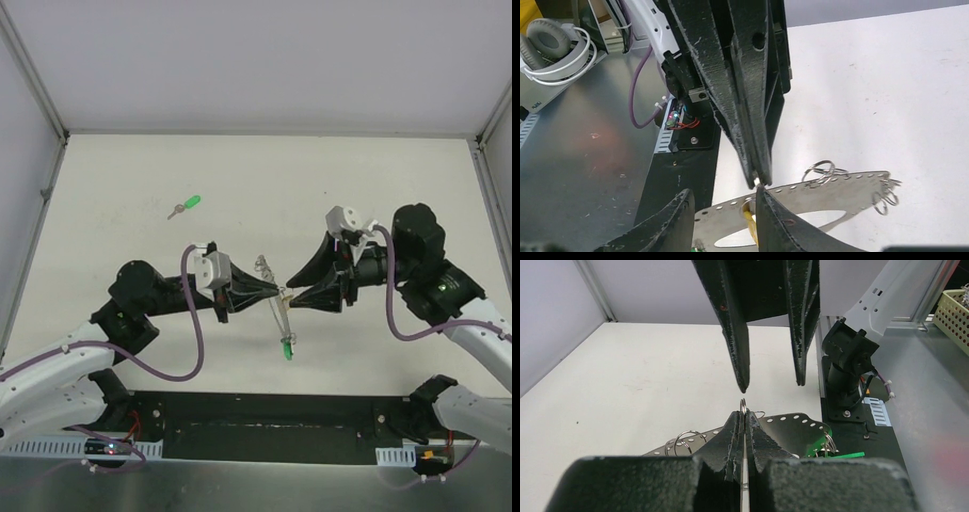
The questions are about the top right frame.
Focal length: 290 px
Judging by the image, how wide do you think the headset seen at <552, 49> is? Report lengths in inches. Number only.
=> 7.2
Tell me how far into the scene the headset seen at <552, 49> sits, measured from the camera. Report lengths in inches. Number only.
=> 29.5
